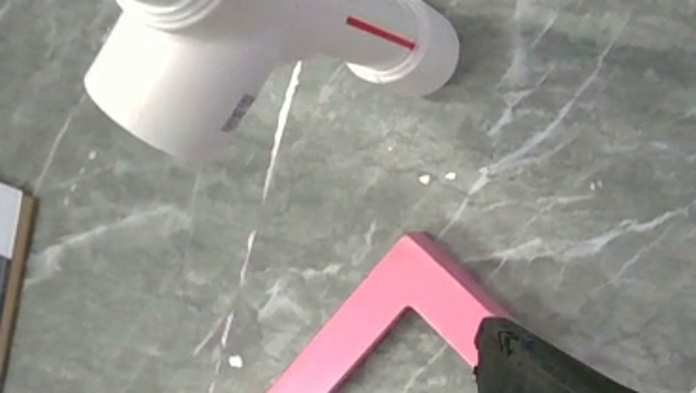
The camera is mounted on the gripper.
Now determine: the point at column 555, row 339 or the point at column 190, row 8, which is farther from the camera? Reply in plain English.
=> I'd go with the point at column 555, row 339.
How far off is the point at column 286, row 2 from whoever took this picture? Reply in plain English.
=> 8.0 in, roughly.
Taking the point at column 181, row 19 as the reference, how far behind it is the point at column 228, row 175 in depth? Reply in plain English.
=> The point at column 228, row 175 is farther by 7.5 in.
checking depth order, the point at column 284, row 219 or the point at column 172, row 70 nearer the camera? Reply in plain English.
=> It looks like the point at column 172, row 70 is nearer.
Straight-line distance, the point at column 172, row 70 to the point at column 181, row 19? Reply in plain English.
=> I get 0.6 in.
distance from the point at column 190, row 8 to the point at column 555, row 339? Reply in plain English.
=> Close to 7.9 in.
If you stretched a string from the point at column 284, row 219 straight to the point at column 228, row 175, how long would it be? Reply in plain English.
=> 1.4 in
